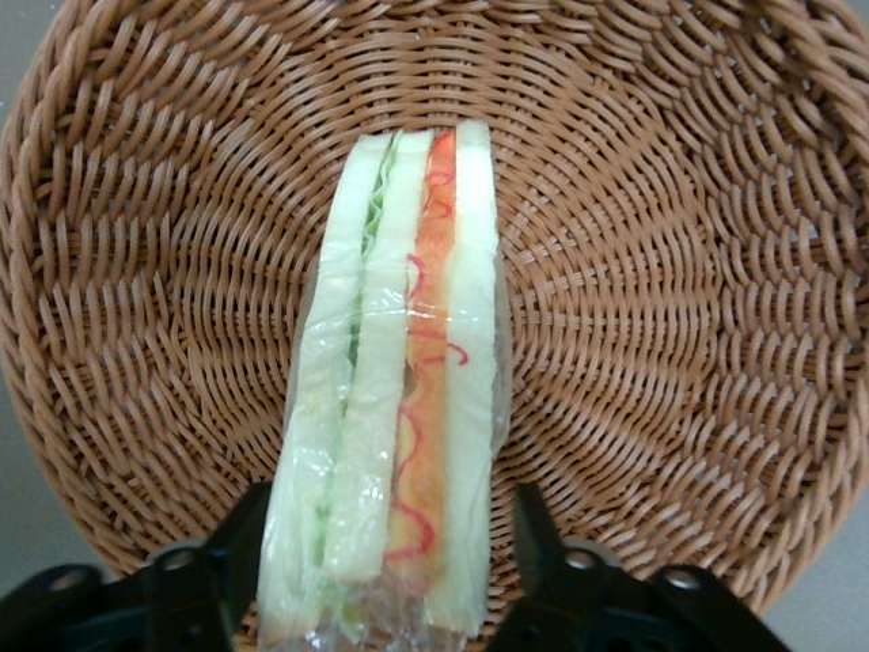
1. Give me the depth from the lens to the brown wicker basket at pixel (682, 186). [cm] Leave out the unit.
19
